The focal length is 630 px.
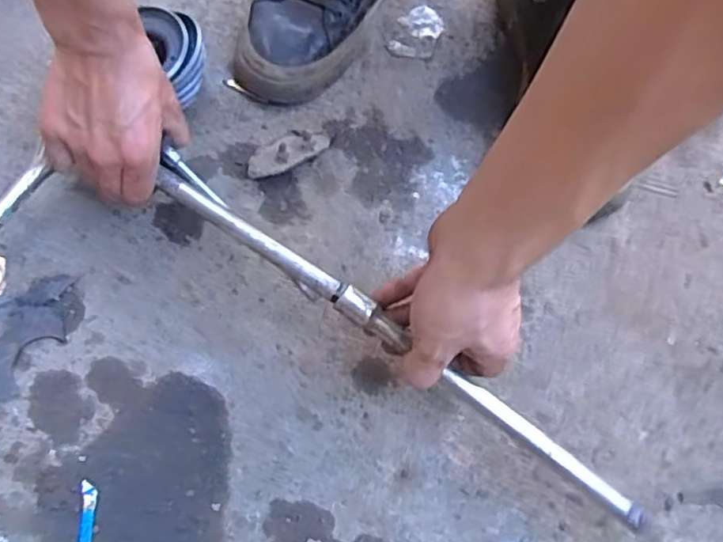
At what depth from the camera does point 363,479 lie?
17.44 inches

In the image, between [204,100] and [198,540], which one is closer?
[198,540]

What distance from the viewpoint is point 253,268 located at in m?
0.508

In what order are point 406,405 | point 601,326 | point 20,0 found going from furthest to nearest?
point 20,0, point 601,326, point 406,405

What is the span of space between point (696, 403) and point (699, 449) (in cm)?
3.5

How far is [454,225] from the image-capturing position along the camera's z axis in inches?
14.27

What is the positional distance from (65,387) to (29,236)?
5.39 inches

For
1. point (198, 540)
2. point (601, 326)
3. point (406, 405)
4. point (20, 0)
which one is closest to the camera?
point (198, 540)

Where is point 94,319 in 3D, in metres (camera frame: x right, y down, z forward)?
(-0.211, 0.038, 0.471)

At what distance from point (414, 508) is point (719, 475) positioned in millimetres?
222

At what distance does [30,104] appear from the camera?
556 millimetres

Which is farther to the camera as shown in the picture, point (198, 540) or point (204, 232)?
point (204, 232)

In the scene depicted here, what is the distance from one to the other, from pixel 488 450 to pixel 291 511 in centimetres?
15.1

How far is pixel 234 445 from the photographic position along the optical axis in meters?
0.443

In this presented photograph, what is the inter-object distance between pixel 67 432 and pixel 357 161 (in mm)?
330

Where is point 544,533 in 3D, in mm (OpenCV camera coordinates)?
(124, 183, 454)

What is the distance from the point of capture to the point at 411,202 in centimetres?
55.9

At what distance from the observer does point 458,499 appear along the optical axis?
448 millimetres

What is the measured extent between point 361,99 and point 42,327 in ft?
1.144

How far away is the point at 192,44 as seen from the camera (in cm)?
53.6

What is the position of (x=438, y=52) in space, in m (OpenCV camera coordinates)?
(0.068, -0.206, 0.637)

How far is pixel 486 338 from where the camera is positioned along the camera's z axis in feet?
1.238

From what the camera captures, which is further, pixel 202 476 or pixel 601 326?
pixel 601 326
